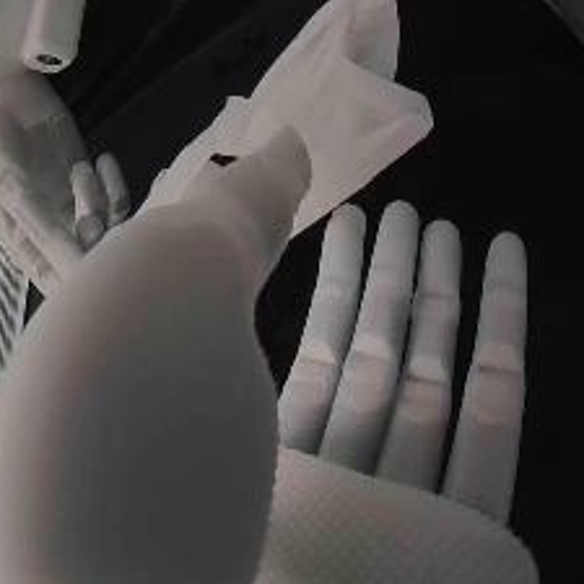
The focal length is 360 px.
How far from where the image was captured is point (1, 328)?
0.951m

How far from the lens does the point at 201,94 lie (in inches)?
28.50

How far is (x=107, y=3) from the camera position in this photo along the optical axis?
78.7 cm

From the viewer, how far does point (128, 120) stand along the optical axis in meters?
0.864

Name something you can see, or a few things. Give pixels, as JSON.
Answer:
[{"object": "mask", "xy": [346, 115]}]

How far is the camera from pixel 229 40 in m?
0.714

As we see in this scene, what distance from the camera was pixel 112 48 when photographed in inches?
34.74

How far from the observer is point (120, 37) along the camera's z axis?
0.867 metres

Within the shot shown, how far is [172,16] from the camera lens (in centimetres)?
84.4
